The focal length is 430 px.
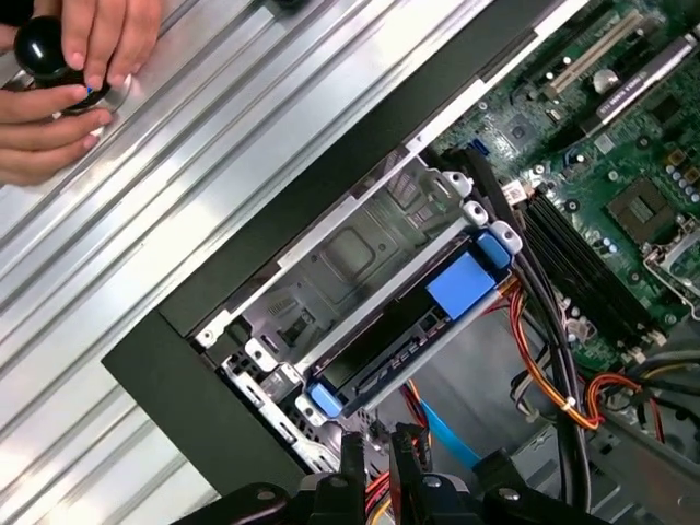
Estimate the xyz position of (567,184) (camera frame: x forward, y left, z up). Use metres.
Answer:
(0.337, -0.170, 0.065)

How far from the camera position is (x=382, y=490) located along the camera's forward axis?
188 mm

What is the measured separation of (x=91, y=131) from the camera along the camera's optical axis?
13.71 inches

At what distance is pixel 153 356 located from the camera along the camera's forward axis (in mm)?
188

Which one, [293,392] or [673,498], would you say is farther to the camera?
[673,498]

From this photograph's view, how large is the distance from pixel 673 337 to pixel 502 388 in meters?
0.143

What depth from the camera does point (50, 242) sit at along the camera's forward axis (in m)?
0.365

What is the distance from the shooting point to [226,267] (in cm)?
18.6

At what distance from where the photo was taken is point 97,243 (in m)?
0.364

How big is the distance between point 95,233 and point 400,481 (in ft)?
1.146

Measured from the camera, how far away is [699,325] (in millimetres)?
347

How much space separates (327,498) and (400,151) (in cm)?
13.9

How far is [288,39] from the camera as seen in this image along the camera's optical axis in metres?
0.356

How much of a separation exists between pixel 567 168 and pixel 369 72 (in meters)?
0.176

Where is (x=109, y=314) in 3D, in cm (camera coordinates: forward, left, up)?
(36.5, 20.4, -4.0)

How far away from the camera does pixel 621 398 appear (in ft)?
1.048

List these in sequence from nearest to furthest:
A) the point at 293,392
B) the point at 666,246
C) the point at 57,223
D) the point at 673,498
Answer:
the point at 293,392
the point at 673,498
the point at 666,246
the point at 57,223

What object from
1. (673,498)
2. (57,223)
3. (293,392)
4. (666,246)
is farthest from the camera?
(57,223)

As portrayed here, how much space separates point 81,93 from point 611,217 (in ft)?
1.375

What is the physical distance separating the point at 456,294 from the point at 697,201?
262 mm

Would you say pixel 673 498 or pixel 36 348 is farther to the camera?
pixel 36 348

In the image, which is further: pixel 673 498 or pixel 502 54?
pixel 673 498

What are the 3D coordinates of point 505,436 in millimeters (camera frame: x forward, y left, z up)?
(359, -130, -142)
